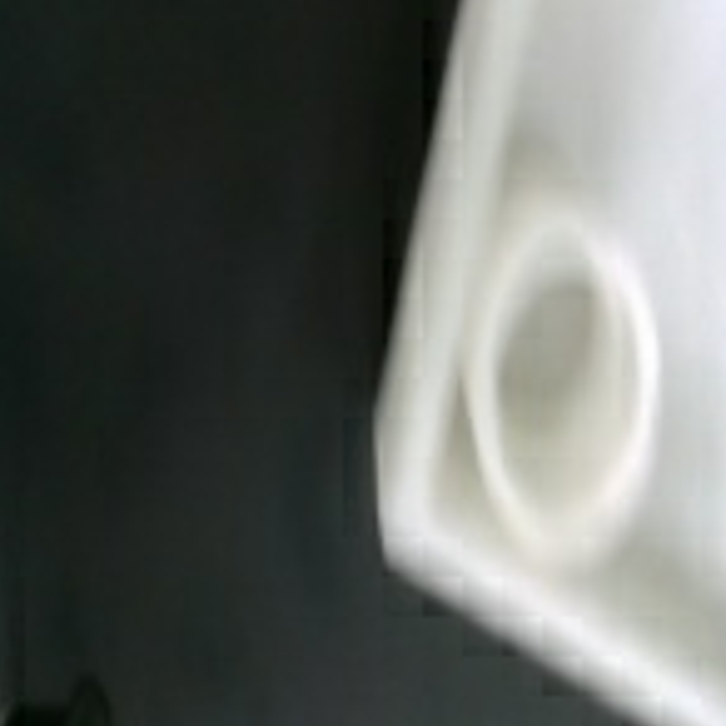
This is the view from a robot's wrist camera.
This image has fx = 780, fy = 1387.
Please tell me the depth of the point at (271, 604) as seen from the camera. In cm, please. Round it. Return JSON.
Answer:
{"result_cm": 17}
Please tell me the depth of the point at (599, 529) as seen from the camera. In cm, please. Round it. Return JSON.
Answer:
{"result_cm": 14}
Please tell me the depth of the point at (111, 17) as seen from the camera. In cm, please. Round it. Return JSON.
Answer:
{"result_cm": 15}
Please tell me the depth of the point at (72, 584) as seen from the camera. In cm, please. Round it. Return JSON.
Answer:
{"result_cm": 17}
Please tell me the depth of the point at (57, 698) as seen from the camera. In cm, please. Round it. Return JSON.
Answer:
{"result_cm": 18}
